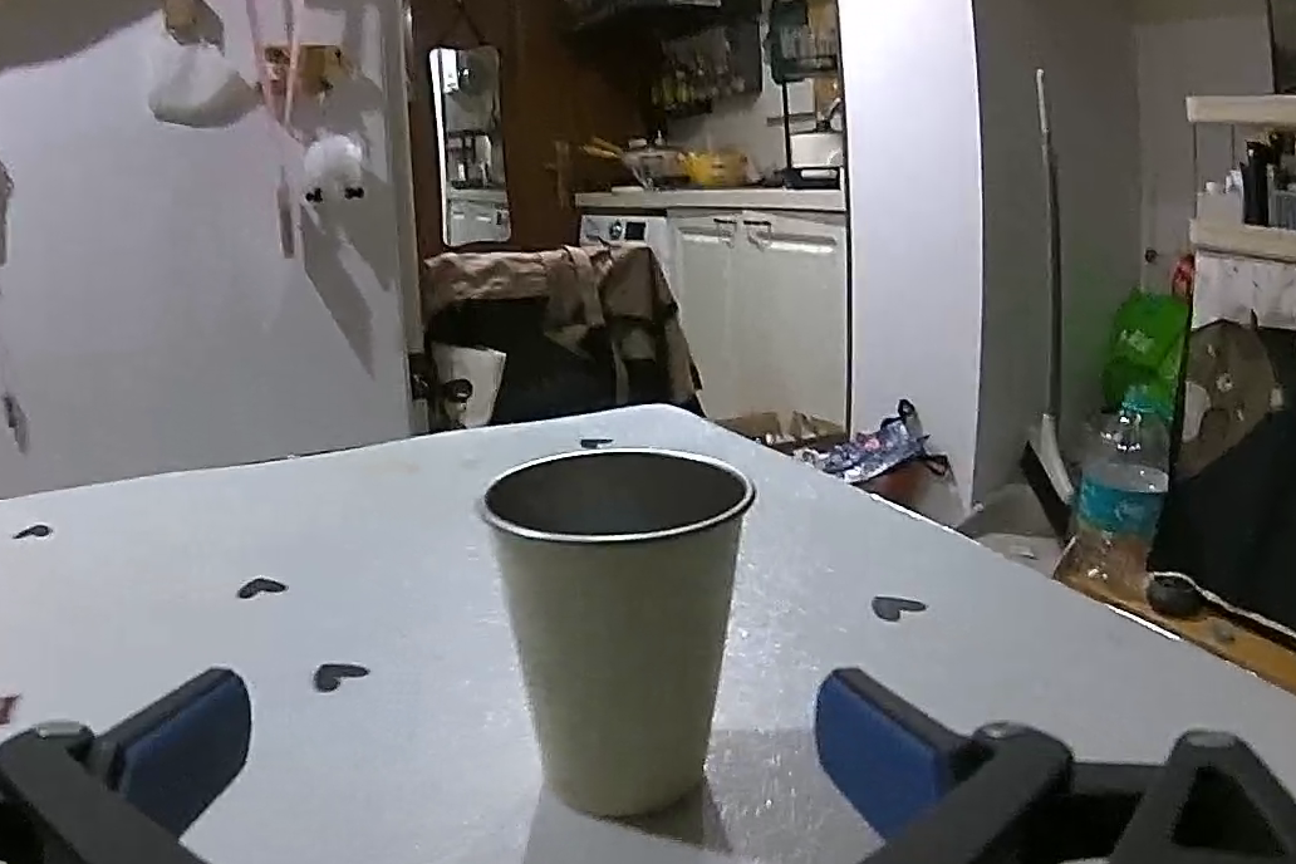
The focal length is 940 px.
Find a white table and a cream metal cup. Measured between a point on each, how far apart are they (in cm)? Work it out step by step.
White table: pixel (319, 556), depth ≈ 51.7 cm
Cream metal cup: pixel (618, 629), depth ≈ 26.0 cm
Difference across the image ≈ 14.8 cm
Depth difference = 51.7 - 26.0 = 25.7 cm
Distance = sqrt(difference across the image^2 + depth difference^2) = sqrt(14.8^2 + 25.7^2) = 29.7 cm
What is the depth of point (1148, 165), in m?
1.631
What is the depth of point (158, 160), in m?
1.165
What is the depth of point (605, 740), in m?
0.277
